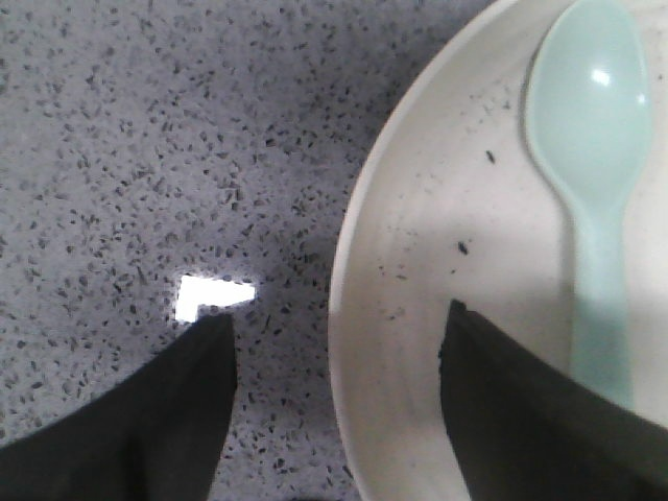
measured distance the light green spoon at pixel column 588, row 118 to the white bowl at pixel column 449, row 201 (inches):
1.7
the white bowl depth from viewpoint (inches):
5.9
